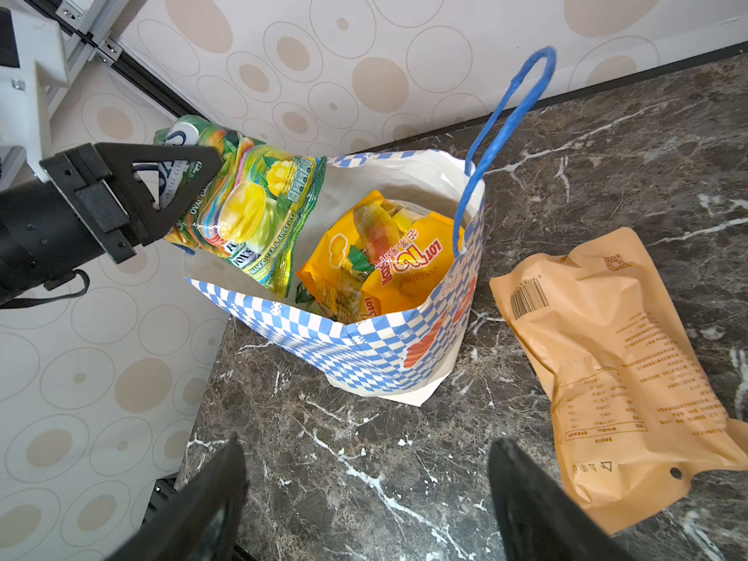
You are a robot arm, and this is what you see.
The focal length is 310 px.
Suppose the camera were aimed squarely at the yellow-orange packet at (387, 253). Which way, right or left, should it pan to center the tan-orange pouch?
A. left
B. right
B.
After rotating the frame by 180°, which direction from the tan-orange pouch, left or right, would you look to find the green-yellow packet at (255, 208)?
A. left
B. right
B.
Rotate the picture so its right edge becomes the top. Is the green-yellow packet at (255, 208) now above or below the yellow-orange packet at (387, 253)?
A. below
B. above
A.
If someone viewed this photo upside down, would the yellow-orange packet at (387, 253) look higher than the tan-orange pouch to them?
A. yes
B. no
B.
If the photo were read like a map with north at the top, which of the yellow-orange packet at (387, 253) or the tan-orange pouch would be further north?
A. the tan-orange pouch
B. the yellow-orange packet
B.
